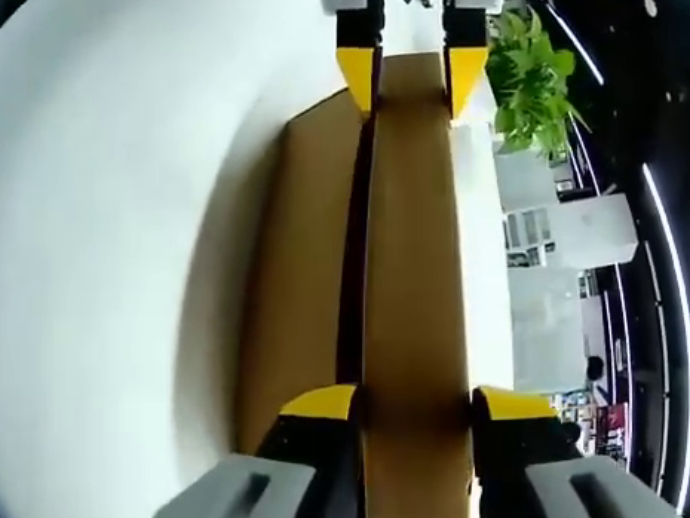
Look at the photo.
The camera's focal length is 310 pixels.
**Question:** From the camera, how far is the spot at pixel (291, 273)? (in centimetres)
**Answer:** Looks like 19 cm.

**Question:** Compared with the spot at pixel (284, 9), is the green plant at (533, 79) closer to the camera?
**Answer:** nope

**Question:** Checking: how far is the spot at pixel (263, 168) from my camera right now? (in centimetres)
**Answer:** Roughly 24 cm.

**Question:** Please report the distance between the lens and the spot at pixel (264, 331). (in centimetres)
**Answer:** I'd estimate 19 cm.

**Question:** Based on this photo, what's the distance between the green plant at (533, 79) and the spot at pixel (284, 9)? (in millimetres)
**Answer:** approx 518 mm

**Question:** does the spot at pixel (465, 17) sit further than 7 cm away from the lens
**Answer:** yep

